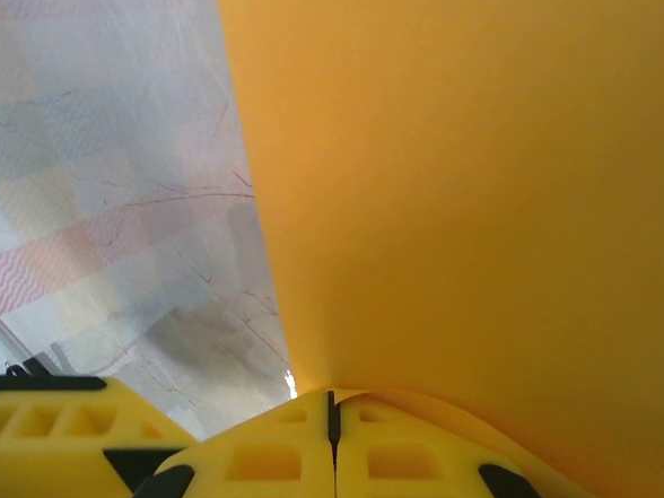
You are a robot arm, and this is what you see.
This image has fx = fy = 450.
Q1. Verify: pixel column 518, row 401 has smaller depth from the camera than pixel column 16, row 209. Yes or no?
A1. Yes

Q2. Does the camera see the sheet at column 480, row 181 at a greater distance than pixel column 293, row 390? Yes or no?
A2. No

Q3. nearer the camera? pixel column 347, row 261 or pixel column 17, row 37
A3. Pixel column 347, row 261

